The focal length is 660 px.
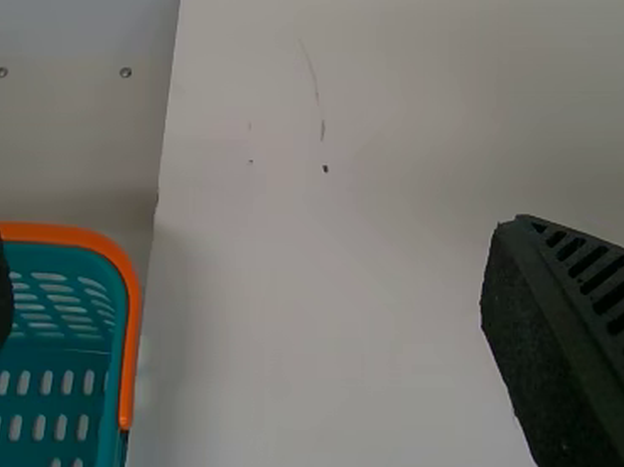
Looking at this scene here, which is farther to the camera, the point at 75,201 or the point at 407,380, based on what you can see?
the point at 75,201

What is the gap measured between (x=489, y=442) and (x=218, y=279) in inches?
8.19

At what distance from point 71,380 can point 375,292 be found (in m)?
0.28

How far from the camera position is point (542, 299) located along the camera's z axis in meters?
0.09

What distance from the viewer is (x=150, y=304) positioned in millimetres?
458

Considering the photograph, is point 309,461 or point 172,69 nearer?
point 309,461

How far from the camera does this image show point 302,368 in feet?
1.46

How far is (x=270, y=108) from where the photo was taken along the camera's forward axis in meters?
0.53

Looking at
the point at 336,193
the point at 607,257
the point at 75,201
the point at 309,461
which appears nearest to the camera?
the point at 607,257

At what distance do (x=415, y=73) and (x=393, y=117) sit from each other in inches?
1.94

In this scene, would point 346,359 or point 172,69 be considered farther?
point 172,69

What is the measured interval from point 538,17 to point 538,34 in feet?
0.07

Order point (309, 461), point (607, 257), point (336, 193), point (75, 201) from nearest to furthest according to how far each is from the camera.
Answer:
point (607, 257) → point (309, 461) → point (336, 193) → point (75, 201)

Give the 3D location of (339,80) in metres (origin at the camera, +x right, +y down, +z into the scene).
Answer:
(0.023, -0.127, 0.539)

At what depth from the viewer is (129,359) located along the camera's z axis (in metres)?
0.38

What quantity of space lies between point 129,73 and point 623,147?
0.50 meters

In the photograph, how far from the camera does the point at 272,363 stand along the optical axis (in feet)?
1.46

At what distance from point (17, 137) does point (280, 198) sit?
343 mm

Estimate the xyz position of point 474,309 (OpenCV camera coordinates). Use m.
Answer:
(0.113, 0.052, 0.466)

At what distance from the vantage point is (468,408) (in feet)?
1.44

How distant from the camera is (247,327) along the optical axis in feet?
1.49

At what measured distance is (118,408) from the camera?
37.5 centimetres

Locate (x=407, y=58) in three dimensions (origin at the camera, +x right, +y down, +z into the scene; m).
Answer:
(0.081, -0.149, 0.550)
